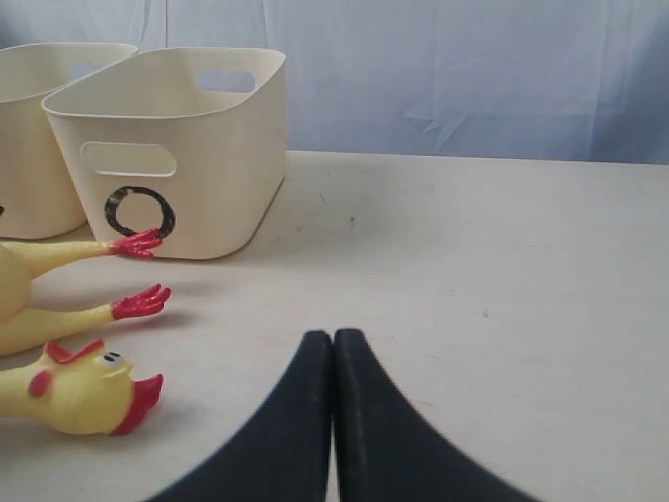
For this image, determine the depth of the spot at <348, 31>. In mm, please. Estimated at 730 mm.
What's the camera's distance to the spot at <366, 425> (mm)? Maybe 77 mm.
Of the spot at <436, 256> and the spot at <395, 203>, which one is farther from the camera? I think the spot at <395, 203>.
Out of the spot at <549, 204> and the spot at <290, 48>, which one is the farther away? I think the spot at <290, 48>.
distance from camera to the spot at <88, 87> (mm)? Looks like 493 mm.
